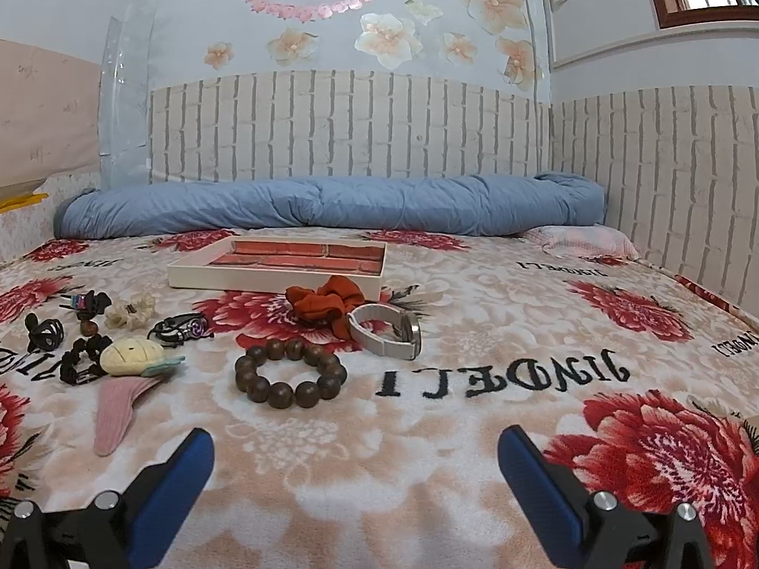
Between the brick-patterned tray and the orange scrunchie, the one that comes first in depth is the orange scrunchie.
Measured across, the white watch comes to 7.2 cm.
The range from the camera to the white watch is 35.3 cm.
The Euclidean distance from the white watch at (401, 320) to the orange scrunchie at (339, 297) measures 7.1 cm.
